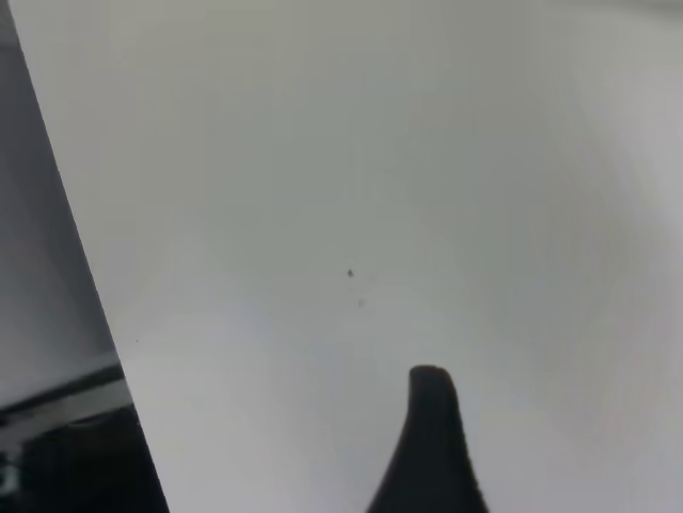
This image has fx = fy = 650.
Given the point at (388, 428) and the point at (594, 217), the farther one from the lens is the point at (594, 217).
Between the point at (621, 150) and the point at (385, 333), the greater distance from the camera belongs to the point at (385, 333).
Straight-line distance, the point at (594, 217) to the point at (621, 150): 4 cm.
